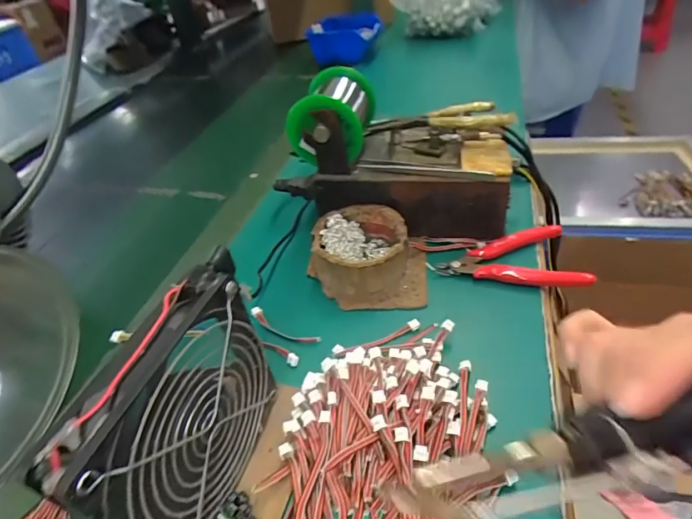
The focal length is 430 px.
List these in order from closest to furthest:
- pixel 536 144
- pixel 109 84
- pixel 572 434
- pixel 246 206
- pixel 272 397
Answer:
pixel 572 434, pixel 272 397, pixel 246 206, pixel 109 84, pixel 536 144

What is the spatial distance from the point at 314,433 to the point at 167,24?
3.747ft

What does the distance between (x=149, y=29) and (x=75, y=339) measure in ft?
3.164

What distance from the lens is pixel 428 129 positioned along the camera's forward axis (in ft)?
1.320

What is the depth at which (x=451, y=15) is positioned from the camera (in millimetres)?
1045

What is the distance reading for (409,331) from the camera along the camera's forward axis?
0.342 m

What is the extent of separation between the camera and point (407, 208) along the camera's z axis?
15.90 inches

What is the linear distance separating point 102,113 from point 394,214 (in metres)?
1.030

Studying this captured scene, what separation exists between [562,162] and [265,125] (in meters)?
0.809

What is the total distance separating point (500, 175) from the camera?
0.365 meters

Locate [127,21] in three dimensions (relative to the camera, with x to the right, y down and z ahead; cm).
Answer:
(-51.6, -56.2, 101.5)

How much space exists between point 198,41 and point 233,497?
3.843 ft

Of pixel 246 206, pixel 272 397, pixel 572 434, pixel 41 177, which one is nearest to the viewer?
pixel 572 434

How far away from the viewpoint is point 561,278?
1.144ft

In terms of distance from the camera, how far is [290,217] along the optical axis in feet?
1.586

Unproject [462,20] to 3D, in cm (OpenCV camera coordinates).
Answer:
(29.5, -60.5, 108.5)

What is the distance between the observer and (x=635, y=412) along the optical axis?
5.51 inches

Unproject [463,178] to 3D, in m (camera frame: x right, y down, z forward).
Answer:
(0.102, -0.071, 0.372)

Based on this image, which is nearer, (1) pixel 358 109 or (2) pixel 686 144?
(1) pixel 358 109

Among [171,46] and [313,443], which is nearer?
[313,443]

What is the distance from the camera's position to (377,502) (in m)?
0.246

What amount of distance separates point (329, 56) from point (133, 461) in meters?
0.971

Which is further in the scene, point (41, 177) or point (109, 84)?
point (109, 84)
